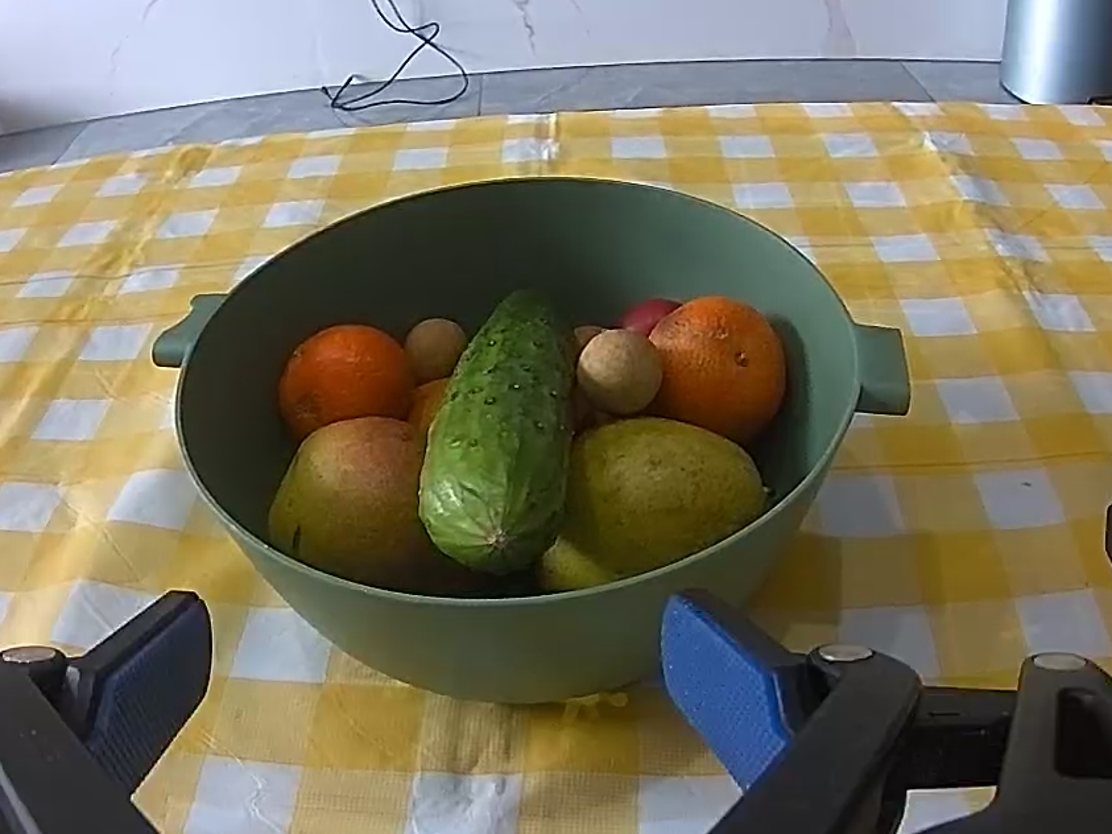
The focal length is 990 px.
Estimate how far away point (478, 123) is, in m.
0.60
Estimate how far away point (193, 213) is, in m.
0.55
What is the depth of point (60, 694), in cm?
9.9
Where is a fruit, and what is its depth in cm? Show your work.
Pixel: (352, 378)
Edge pixels: (277, 391), (410, 363)
Apparent size = sqrt((410 - 277)**2 + (391 - 363)**2) = 136 px
Real size ~ 4.4 cm
Depth = focal length * real size / apparent size = 990 * 4.4 / 136 = 32.0 cm
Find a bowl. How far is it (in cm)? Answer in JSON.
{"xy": [801, 285], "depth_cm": 29.2}
